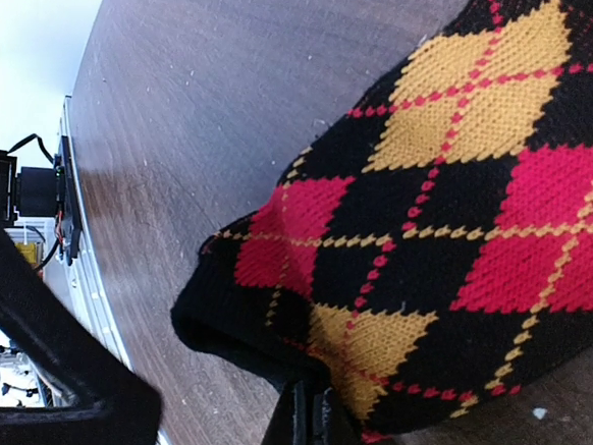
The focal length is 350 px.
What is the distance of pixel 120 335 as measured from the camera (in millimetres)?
233

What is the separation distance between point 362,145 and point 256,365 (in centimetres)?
6.7

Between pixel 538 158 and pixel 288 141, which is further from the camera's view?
pixel 288 141

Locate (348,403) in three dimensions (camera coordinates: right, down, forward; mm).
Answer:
(13, 46, 79)

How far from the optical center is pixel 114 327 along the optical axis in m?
0.244

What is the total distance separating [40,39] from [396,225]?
1.982ft

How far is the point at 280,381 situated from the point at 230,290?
0.098 ft

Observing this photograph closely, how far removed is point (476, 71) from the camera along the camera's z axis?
6.0 centimetres

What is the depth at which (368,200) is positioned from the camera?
0.076 metres

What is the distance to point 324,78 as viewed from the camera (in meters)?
0.097

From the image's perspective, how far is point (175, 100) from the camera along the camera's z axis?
6.45 inches

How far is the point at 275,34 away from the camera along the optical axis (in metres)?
0.112

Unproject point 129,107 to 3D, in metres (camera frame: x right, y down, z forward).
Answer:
(-0.118, -0.080, 0.216)

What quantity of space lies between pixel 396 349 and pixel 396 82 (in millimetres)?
59

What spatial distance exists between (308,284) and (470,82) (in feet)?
0.199

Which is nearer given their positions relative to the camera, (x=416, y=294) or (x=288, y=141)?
(x=416, y=294)

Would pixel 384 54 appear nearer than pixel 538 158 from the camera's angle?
No

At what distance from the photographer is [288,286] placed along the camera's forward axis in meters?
0.091

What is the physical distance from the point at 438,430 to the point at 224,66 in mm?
149

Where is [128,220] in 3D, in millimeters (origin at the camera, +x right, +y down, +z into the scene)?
(-109, -1, 208)

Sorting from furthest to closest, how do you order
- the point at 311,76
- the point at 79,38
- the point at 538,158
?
1. the point at 79,38
2. the point at 311,76
3. the point at 538,158

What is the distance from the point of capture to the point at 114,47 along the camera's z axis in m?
0.269

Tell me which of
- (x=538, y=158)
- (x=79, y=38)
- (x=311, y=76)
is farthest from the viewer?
(x=79, y=38)
